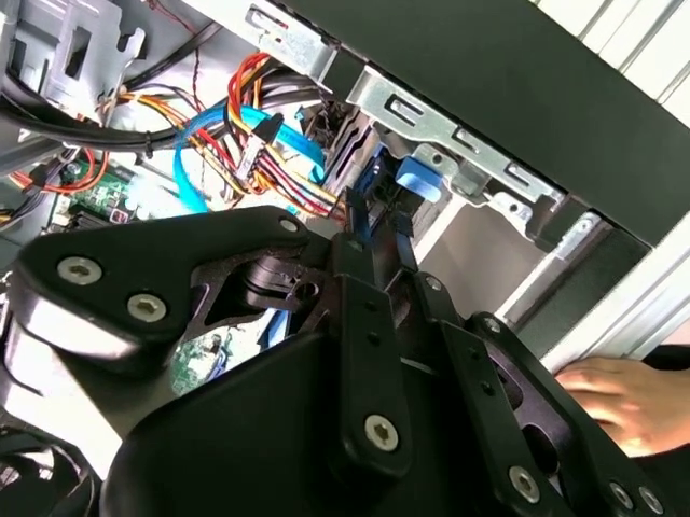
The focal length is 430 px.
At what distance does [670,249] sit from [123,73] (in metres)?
0.42

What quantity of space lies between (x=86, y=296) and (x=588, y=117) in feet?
0.47

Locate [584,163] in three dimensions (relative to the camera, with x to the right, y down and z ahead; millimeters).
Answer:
(79, -30, 138)

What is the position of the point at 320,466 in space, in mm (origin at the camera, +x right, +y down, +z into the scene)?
(-3, 31, 63)

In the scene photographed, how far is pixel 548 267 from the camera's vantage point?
16.3 cm

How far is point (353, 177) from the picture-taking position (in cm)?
16.9

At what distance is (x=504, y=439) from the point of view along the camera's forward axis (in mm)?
74

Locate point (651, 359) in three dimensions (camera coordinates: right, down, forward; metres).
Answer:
(0.318, 0.106, 0.435)

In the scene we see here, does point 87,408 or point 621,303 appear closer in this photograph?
point 87,408

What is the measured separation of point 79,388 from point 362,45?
0.11 meters

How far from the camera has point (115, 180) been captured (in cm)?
29.8

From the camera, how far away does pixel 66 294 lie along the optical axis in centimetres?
6.3

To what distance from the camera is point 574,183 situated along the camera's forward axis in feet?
0.46

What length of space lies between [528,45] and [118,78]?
0.21m

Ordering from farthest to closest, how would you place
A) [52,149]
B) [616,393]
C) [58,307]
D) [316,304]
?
1. [616,393]
2. [52,149]
3. [316,304]
4. [58,307]

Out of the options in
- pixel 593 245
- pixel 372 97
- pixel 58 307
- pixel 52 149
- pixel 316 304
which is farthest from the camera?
pixel 52 149

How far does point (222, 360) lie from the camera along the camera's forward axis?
371 millimetres

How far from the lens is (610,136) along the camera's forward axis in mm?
134

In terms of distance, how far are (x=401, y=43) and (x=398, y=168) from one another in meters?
0.05

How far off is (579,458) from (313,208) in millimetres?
109

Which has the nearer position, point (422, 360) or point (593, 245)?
point (422, 360)

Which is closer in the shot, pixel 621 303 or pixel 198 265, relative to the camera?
pixel 198 265

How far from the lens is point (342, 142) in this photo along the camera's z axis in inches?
9.00
